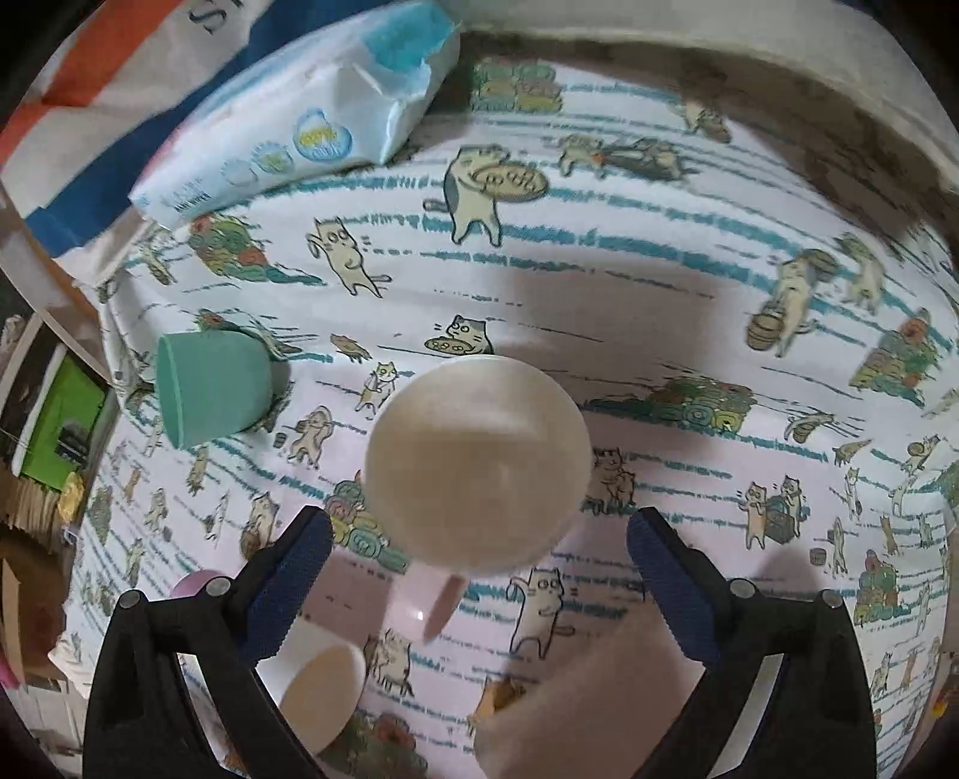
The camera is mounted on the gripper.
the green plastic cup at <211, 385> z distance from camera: 21.4 centimetres
